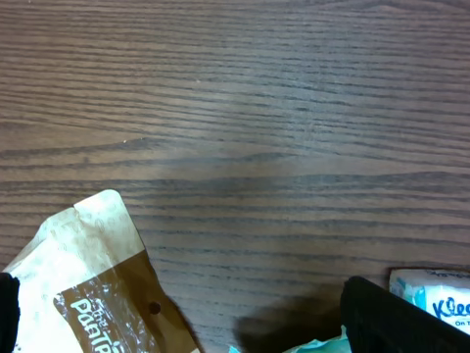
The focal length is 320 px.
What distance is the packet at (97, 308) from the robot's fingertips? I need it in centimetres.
11.2 cm.
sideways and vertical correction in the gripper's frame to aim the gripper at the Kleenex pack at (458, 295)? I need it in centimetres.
12.3 cm right / 3.8 cm down.
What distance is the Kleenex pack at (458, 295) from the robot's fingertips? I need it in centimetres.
13.4 cm.
